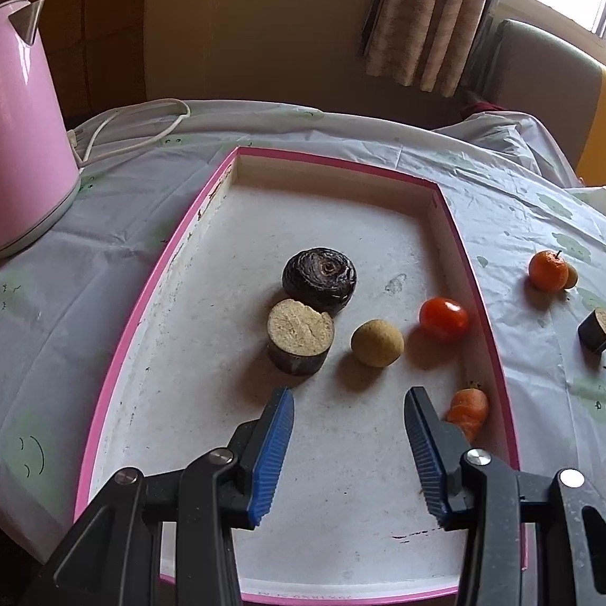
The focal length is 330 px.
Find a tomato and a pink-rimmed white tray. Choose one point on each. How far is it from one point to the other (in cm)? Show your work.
Tomato: pixel (445, 319), depth ~ 18.0 cm
Pink-rimmed white tray: pixel (348, 532), depth ~ 11.9 cm
Gap in the image plane ~ 10.8 cm
Depth gap = 18.0 - 11.9 = 6.1 cm
Total distance = sqrt(gap in the image plane**2 + depth gap**2) = sqrt(10.8**2 + 6.1**2) = 12.4 cm
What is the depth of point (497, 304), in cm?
23.5
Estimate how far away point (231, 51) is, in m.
0.956
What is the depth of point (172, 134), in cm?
31.4
